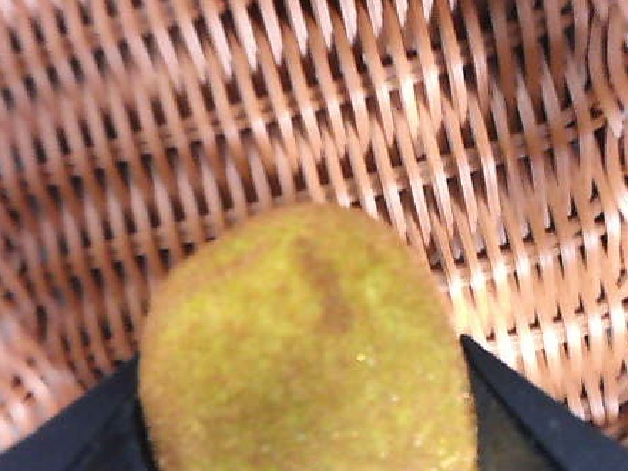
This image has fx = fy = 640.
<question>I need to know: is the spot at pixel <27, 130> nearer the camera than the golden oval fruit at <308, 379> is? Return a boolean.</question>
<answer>False</answer>
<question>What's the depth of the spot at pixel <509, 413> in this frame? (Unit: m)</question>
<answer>0.09 m</answer>
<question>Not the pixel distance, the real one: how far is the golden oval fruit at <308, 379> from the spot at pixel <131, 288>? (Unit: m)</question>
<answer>0.07 m</answer>
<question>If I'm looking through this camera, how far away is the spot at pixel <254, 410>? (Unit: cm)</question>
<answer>9 cm</answer>
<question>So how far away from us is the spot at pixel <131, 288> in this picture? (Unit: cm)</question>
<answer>15 cm</answer>
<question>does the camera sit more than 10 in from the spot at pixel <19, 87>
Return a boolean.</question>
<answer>False</answer>
